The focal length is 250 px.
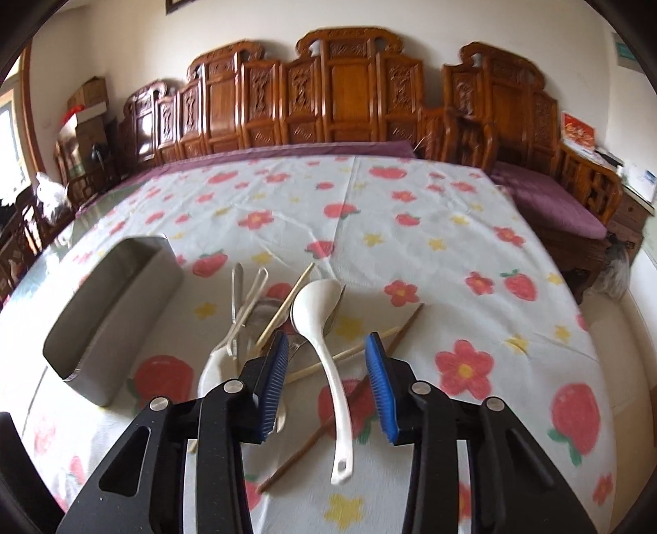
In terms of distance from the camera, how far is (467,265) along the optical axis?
0.263 metres

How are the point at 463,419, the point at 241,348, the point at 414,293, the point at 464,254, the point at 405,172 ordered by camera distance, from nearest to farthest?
the point at 463,419 < the point at 241,348 < the point at 414,293 < the point at 464,254 < the point at 405,172

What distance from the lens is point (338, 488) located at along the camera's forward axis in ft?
0.397

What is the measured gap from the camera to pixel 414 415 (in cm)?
6.8

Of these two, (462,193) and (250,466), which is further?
(462,193)

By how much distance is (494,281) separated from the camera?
0.795 feet

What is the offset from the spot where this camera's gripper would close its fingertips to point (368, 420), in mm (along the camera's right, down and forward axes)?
(28, 65, 27)

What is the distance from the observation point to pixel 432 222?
332 mm

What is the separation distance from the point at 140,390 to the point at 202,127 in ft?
4.919

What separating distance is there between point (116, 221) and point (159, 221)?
0.210 m

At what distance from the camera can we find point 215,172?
0.584 m

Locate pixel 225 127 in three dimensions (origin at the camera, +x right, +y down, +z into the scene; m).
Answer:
(-0.566, -0.832, 1.147)

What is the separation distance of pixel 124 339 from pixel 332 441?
21.2cm

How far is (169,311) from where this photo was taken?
241 mm

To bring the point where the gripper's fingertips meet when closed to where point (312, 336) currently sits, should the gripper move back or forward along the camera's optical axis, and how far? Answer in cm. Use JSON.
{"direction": "forward", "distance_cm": 5.4}

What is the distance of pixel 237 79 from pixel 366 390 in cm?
149.9

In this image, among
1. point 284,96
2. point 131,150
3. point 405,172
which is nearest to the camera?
point 405,172

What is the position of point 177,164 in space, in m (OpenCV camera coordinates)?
(-0.897, -0.674, 1.212)

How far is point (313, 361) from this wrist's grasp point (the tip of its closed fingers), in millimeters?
74

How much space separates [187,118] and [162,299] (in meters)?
1.494

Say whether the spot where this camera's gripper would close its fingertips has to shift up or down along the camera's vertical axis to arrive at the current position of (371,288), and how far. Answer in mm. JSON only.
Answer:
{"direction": "up", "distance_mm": 26}

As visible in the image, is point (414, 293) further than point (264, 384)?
Yes

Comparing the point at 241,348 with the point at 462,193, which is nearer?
the point at 241,348

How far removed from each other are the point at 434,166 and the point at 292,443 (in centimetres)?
59.2

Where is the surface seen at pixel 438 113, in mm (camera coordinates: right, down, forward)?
(341, -502, 602)

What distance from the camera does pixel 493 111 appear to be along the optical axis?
83.1 cm

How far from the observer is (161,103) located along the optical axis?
3.596ft
